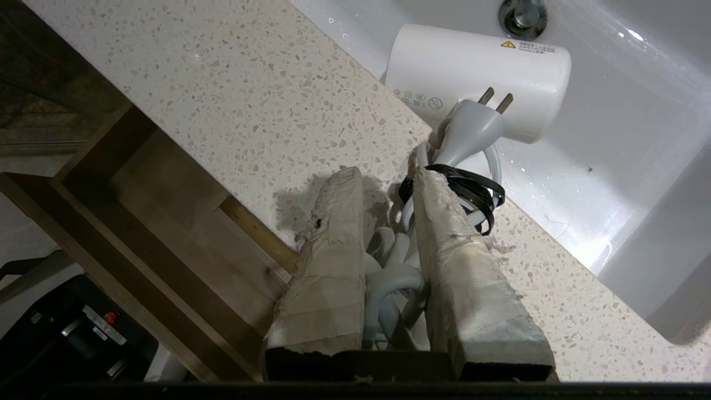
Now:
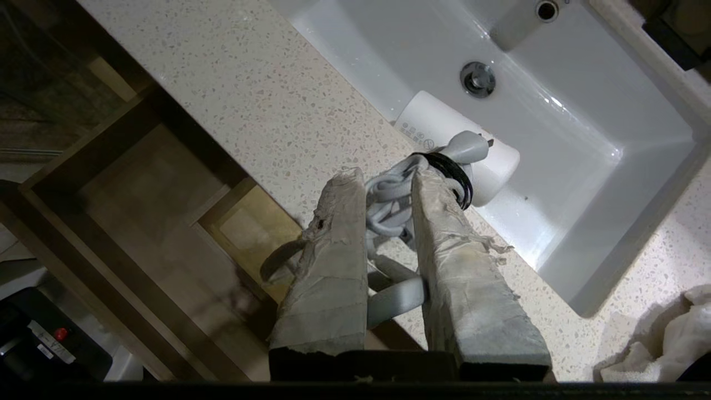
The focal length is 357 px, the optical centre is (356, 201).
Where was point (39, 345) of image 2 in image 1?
[94, 328]
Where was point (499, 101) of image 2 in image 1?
[550, 41]
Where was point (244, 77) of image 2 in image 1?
[193, 46]
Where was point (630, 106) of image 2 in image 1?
out of view
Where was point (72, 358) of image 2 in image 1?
[123, 339]
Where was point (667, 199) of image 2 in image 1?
out of view
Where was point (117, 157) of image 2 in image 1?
[140, 144]
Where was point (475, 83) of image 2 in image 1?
[519, 22]
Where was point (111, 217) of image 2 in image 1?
[141, 205]
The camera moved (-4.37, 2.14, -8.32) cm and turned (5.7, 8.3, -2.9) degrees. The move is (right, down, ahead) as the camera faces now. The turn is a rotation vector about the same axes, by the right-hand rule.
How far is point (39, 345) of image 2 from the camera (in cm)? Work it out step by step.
Same point in image 1: (94, 328)
Lens distortion: small
Without the rotation = (94, 328) rotated by (-5.7, -8.3, 2.9) degrees = (-19, 373)
Disparity in x = -19 − 39 = -58 px
Pixels from centre = -19 − 356 = -375 px
Depth = (focal length × move right − pixels from centre × move ahead) / disparity = (357 × (-4.37) − (-375) × (-8.32)) / (-58) = (-1560.09 − 3120) / (-58) = -4680.09 / (-58) = 80.7 cm
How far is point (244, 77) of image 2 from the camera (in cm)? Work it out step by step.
Same point in image 1: (193, 46)
Lens distortion: small
Without the rotation = (193, 46) rotated by (-5.7, -8.3, 2.9) degrees = (142, 67)
Disparity in x = 142 − 244 = -102 px
Pixels from centre = 142 − 356 = -214 px
Depth = (focal length × move right − pixels from centre × move ahead) / disparity = (357 × (-4.37) − (-214) × (-8.32)) / (-102) = (-1560.09 − 1780.48) / (-102) = -3340.57 / (-102) = 32.8 cm
